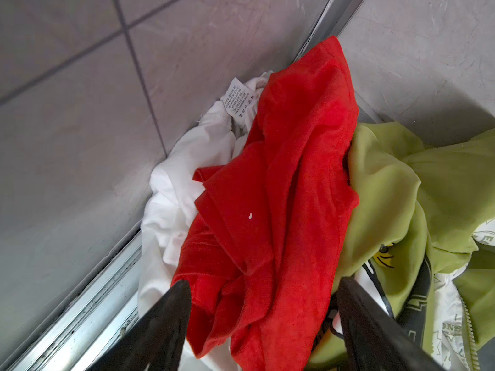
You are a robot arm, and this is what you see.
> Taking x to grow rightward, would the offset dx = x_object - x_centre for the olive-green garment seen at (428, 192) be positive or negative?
Positive
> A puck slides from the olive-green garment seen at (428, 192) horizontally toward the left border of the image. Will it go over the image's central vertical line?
Yes
